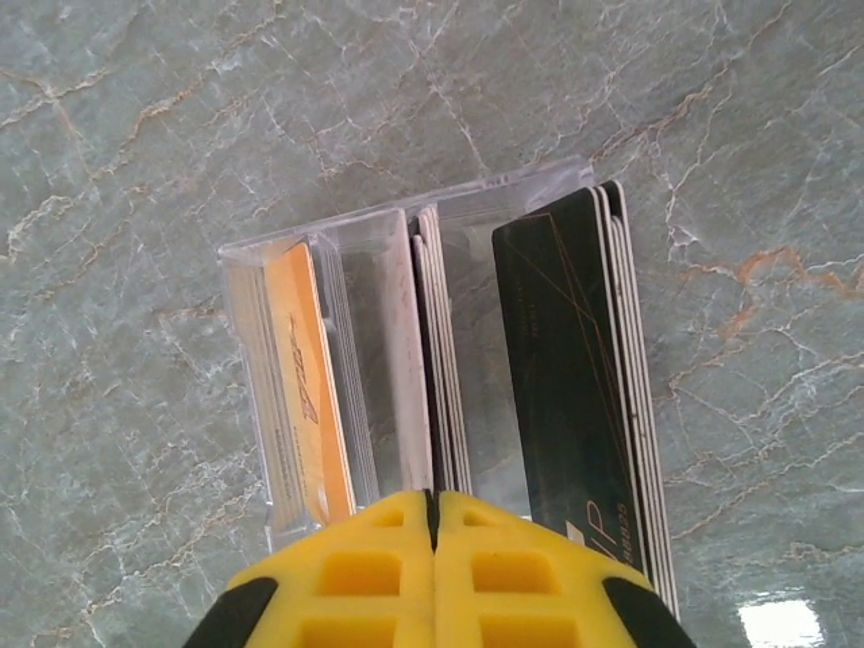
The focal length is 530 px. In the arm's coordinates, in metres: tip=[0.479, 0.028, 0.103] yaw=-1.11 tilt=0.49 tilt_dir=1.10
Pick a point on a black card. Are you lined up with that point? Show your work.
Black card: at (567, 365)
Going straight down, the gripper lands at: (515, 411)
Offset right in the image ≈ 0.021 m
Offset up in the image ≈ 0.023 m
Image right, in the arm's axes = (cos(yaw), sin(yaw)) = (cos(-1.11), sin(-1.11)) = (0.445, -0.896)
Image up, in the arm's axes = (-sin(yaw), cos(yaw)) = (0.896, 0.445)
Move = offset right × image right + offset up × image up = 0.021 × (0.445, -0.896) + 0.023 × (0.896, 0.445) = (0.030, -0.009) m
Target = tip + move = (0.479, 0.028) + (0.030, -0.009) = (0.509, 0.019) m
Length of the move = √(0.030² + (-0.009)²) = 0.031 m
Lined up (within 0.02 m)? 0.031 ≥ 0.02, so no
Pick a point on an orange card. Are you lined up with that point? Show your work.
Orange card: at (308, 385)
Going straight down, the gripper lands at: (515, 411)
Offset right in the image ≈ -0.055 m
Offset up in the image ≈ 0.012 m
Image right, in the arm's axes = (cos(yaw), sin(yaw)) = (cos(-1.11), sin(-1.11)) = (0.445, -0.896)
Image up, in the arm's axes = (-sin(yaw), cos(yaw)) = (0.896, 0.445)
Move = offset right × image right + offset up × image up = -0.055 × (0.445, -0.896) + 0.012 × (0.896, 0.445) = (-0.014, 0.055) m
Target = tip + move = (0.479, 0.028) + (-0.014, 0.055) = (0.465, 0.083) m
Length of the move = √((-0.014)² + 0.055²) = 0.057 m
Lined up (within 0.02 m)? 0.057 ≥ 0.02, so no
